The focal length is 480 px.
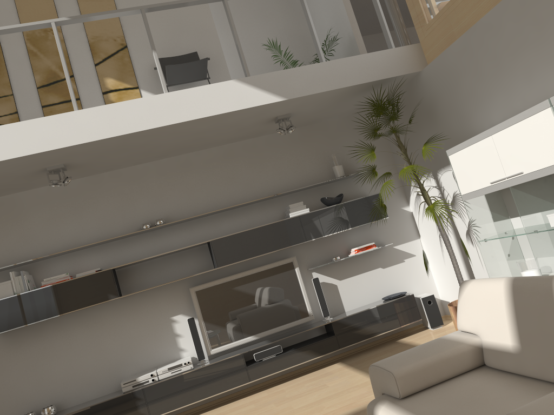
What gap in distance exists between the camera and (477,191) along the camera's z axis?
4022mm

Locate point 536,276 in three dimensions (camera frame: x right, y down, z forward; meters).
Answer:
(1.20, 0.32, 2.21)

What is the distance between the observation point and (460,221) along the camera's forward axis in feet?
16.5

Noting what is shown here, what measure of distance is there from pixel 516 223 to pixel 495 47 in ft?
5.02

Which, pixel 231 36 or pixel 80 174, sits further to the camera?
pixel 231 36

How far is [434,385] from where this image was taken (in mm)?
2447

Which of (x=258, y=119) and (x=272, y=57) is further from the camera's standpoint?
(x=272, y=57)

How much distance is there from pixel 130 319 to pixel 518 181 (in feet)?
12.7

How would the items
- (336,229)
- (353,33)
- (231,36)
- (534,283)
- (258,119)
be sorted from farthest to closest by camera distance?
(231,36) → (353,33) → (336,229) → (258,119) → (534,283)

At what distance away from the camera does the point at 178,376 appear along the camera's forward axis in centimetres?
473

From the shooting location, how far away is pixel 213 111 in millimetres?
4429

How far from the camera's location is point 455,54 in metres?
4.43

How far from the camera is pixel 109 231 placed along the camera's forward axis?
5.10 m

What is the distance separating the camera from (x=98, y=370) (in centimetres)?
485

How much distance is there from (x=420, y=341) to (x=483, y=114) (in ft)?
7.91

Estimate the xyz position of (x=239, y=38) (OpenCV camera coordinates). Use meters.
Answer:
(-0.54, -2.47, 7.00)

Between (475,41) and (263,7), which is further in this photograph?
(263,7)

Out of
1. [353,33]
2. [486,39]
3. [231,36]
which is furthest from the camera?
[231,36]

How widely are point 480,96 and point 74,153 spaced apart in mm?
3669

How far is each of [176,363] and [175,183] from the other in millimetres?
1917

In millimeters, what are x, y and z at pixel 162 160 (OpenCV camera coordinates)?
(-1282, -528, 5350)

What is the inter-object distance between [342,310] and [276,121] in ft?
7.46

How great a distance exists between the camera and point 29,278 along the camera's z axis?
15.5ft
